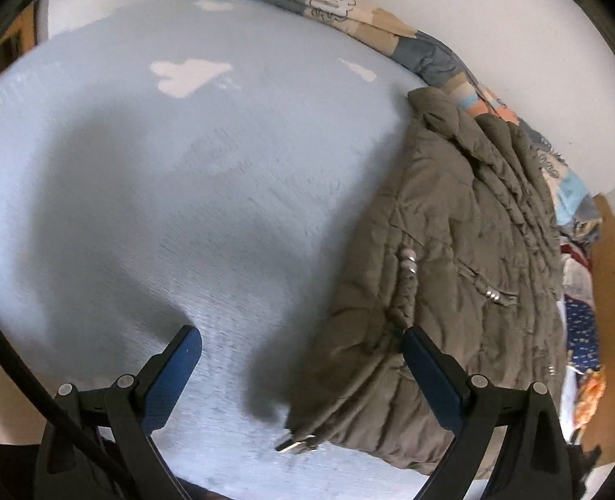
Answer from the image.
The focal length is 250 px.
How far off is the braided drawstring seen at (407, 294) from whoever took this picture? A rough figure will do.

Roughly 13 centimeters from the viewpoint.

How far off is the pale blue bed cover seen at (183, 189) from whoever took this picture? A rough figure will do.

Roughly 14 centimeters from the viewpoint.

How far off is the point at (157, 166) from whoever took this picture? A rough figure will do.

Roughly 14 centimeters from the viewpoint.

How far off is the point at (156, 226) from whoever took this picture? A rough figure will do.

Roughly 13 centimeters from the viewpoint.

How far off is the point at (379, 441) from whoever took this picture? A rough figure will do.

Roughly 9 centimeters from the viewpoint.

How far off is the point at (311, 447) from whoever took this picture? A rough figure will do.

Roughly 9 centimeters from the viewpoint.

